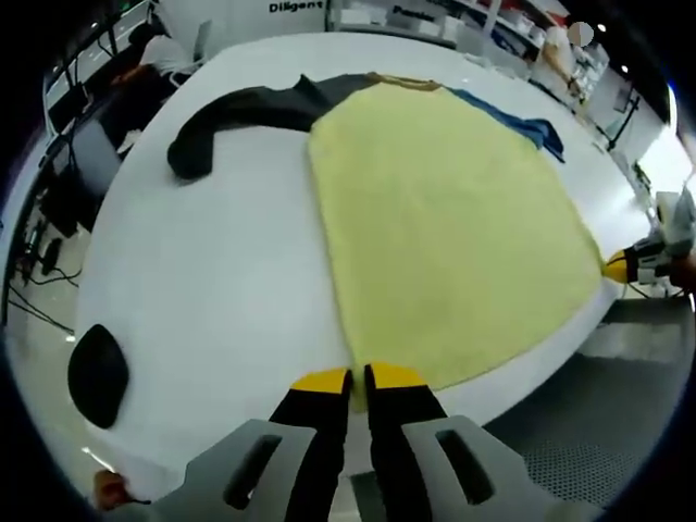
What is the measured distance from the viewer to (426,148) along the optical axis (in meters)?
0.21

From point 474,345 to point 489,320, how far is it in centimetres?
2.3

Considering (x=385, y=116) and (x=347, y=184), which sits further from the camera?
(x=385, y=116)

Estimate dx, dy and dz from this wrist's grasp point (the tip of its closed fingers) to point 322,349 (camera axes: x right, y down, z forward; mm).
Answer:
(-15, 1, 2)

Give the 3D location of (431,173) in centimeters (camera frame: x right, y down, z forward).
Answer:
(7.3, -8.1, 19.5)

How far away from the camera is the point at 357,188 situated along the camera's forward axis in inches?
7.00

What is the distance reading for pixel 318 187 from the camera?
0.580 feet

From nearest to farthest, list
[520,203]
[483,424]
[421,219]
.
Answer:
[483,424] → [421,219] → [520,203]

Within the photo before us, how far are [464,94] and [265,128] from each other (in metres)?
0.36

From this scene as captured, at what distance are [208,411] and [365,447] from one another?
0.325 ft

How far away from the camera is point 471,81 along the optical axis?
1.343 feet

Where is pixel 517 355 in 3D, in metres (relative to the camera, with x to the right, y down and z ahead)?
(0.124, 0.071, 0.130)

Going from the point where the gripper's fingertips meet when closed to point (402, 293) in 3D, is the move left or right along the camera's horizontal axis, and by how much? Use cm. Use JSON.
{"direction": "right", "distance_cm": 3.4}

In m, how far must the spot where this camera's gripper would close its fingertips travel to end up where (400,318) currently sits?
0.04

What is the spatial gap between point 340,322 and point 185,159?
21.9 centimetres

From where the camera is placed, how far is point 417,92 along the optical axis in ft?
0.92

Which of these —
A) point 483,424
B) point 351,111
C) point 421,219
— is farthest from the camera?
point 351,111

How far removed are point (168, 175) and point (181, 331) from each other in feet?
0.57

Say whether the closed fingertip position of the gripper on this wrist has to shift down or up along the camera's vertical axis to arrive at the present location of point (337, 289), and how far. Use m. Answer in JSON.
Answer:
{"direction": "up", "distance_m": 0.032}

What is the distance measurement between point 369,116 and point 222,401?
0.30 metres

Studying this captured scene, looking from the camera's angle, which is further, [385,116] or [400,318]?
[385,116]

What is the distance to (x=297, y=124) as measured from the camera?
0.712ft

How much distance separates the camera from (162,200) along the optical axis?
0.16m

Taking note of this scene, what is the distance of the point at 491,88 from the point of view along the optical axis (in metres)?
0.42

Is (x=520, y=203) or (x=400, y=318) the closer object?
(x=400, y=318)

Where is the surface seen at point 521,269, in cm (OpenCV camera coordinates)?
(14.5, 0.7, 16.0)

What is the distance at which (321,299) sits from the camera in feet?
0.46
